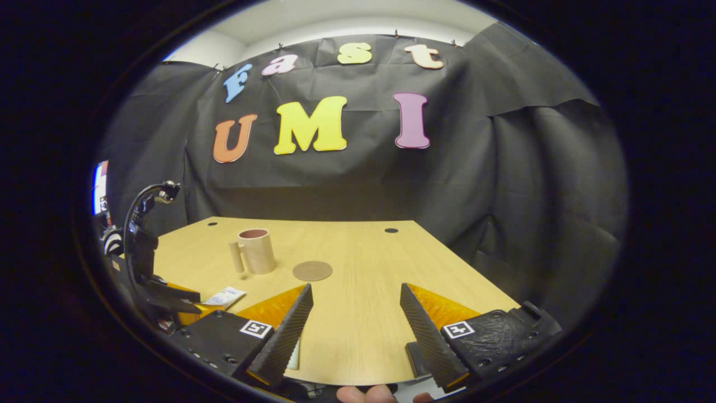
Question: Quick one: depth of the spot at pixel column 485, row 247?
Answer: 0.696 m

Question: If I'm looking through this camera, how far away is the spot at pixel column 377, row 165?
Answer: 0.712 m

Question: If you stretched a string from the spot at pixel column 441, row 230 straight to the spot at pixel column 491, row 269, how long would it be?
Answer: 0.369 m

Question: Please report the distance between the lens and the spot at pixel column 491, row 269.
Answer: 0.638 m

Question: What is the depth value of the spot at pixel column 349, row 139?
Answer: 0.704 m

